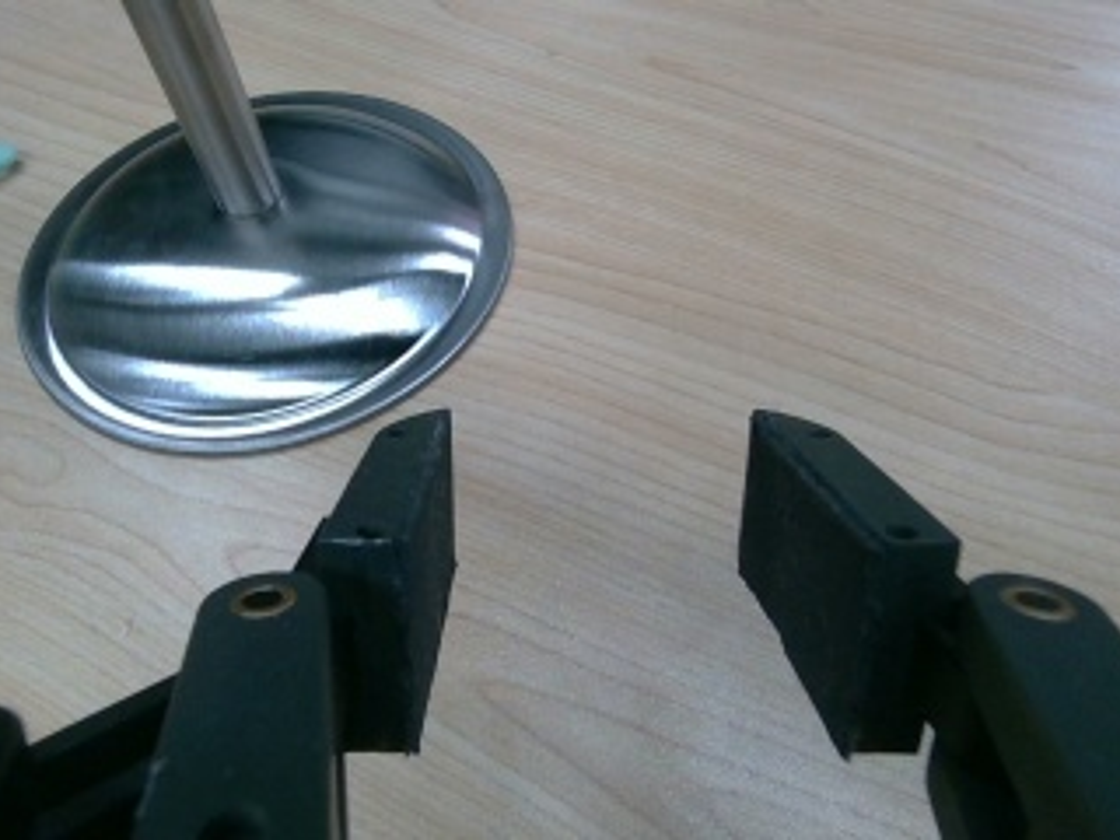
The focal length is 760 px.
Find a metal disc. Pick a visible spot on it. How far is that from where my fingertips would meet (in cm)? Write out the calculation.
Where the fingertips would meet: pixel (594, 464), depth ≈ 11.2 cm
Metal disc: pixel (229, 334), depth ≈ 20.9 cm
Ahead = object depth − fingertip depth = 20.9 − 11.2 = 9.7 cm
Right of the fingertips ≈ -9.3 cm
Down from the fingertips ≈ -3.0 cm
Straight-line distance = √(ahead² + right² + down²) = √(9.7² + (-9.3)² + (-3.0)²) = 13.8 cm
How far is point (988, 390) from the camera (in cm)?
19.9
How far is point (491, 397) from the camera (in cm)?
20.2
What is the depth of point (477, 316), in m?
0.213
